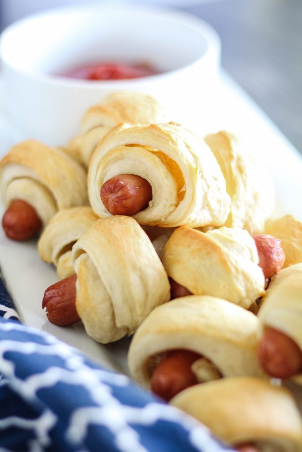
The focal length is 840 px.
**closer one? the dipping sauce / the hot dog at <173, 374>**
hot dog

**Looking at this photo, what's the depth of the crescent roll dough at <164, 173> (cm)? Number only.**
32.3

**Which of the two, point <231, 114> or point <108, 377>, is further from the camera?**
point <231, 114>

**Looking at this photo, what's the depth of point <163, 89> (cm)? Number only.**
44.1

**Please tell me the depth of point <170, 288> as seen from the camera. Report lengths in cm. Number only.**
31.1

